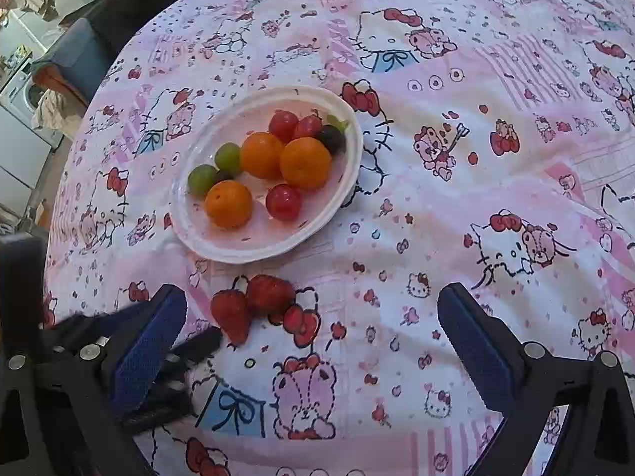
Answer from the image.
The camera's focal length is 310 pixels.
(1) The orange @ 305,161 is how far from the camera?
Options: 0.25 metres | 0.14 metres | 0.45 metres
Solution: 0.25 metres
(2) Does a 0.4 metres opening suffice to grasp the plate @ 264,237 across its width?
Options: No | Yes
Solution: Yes
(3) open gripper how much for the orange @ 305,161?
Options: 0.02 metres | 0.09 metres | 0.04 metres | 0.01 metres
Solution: 0.04 metres
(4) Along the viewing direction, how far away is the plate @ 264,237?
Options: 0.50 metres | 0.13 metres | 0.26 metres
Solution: 0.26 metres
